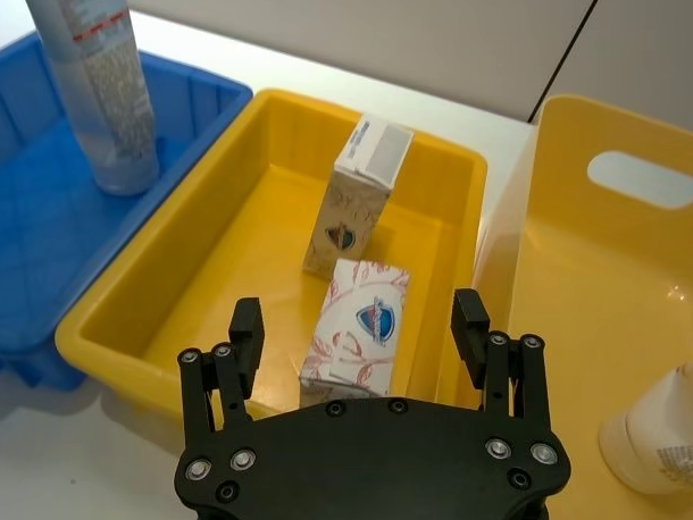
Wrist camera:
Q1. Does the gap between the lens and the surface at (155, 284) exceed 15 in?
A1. no

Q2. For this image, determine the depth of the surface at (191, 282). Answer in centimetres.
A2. The depth is 30.2 cm.

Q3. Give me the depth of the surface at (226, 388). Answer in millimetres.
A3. Depth: 140 mm.

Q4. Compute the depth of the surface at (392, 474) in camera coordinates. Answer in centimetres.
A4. About 10.3 cm from the camera.

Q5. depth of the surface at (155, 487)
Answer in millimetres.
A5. Looks like 229 mm.

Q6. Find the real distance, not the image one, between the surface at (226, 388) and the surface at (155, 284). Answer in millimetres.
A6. They're about 139 mm apart.

